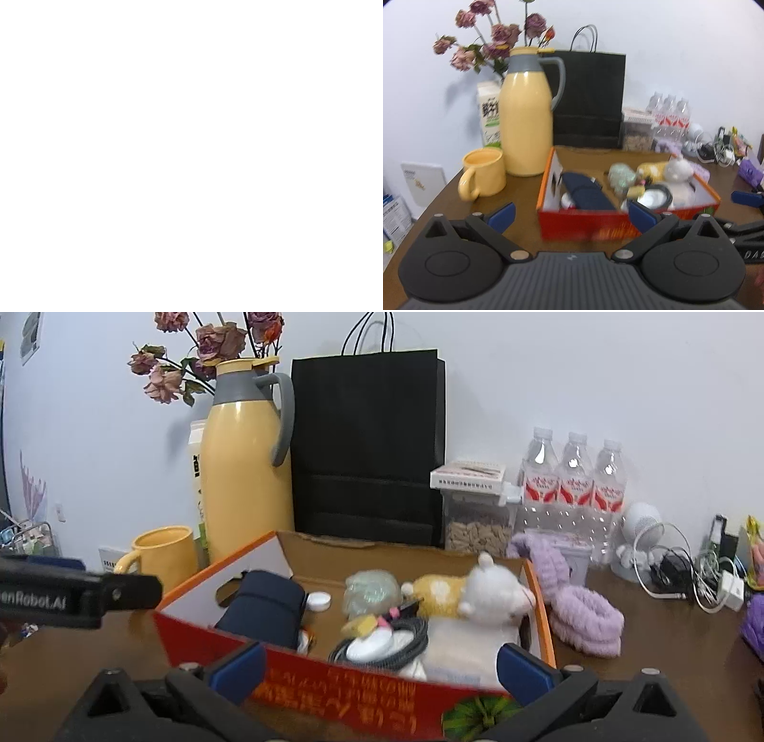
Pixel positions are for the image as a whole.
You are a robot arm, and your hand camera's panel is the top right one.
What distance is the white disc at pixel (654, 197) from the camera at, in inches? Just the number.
12.2
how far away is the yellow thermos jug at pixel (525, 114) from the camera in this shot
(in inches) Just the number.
14.9
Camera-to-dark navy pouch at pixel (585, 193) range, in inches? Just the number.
11.4
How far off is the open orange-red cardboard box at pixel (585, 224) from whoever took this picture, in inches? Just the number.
9.4
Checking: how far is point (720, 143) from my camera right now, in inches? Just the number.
24.1
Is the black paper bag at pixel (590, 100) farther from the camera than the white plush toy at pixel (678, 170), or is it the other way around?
black paper bag
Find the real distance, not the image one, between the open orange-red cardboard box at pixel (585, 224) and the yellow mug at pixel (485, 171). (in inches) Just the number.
8.9
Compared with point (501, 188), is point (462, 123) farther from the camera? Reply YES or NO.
YES
